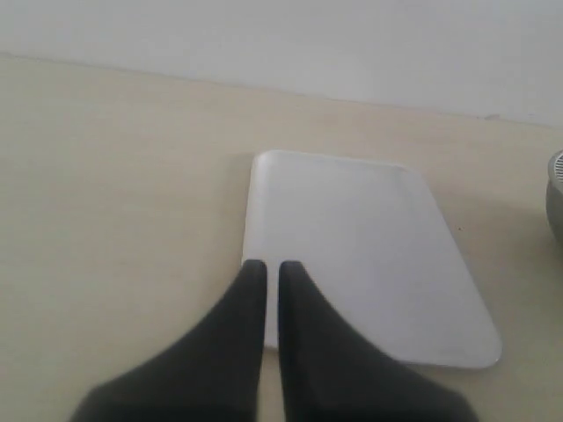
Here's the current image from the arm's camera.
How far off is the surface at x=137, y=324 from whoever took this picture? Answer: 31.0 centimeters
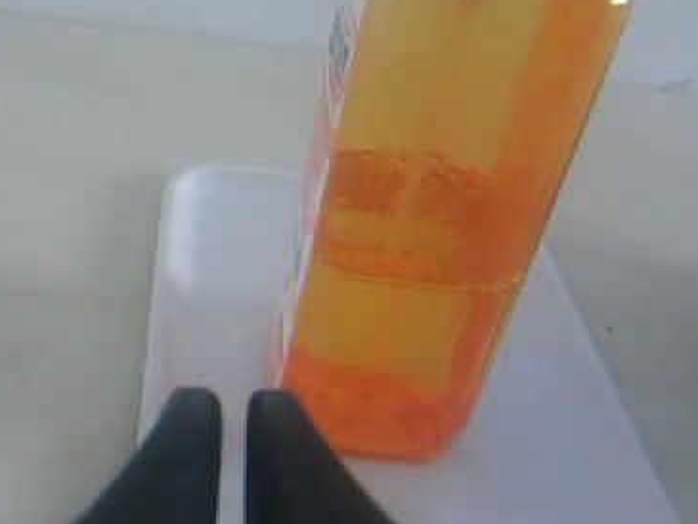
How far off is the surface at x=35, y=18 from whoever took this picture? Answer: 65.8 centimeters
